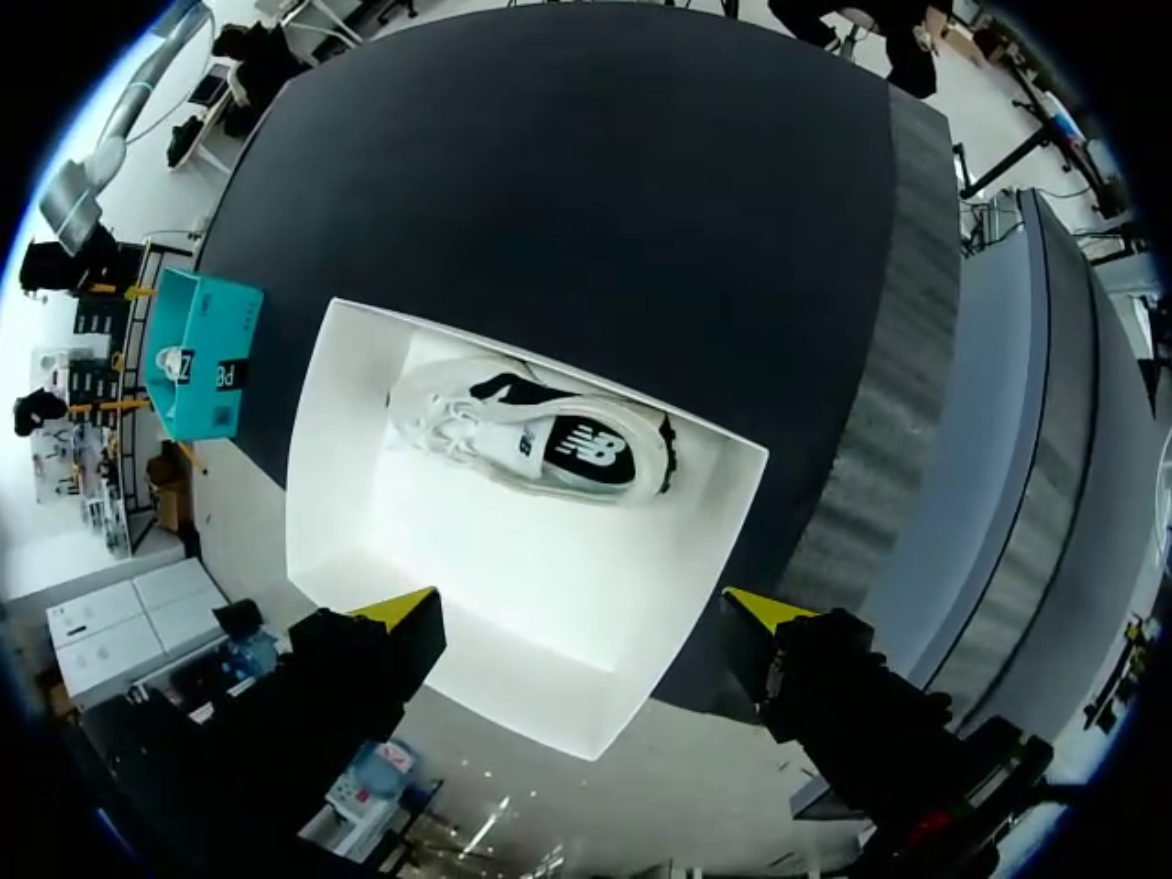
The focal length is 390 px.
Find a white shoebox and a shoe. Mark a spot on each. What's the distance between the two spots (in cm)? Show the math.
White shoebox: at (575, 599), depth ≈ 39.9 cm
Shoe: at (482, 412), depth ≈ 31.1 cm
Offset in the image plane ≈ 20.8 cm
Depth offset = 39.9 - 31.1 = 8.8 cm
Distance = √(offset in the image plane² + depth offset²) = √(20.8² + 8.8²) = 22.6 cm
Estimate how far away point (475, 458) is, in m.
0.321
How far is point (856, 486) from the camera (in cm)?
33.1
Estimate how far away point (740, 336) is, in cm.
34.5
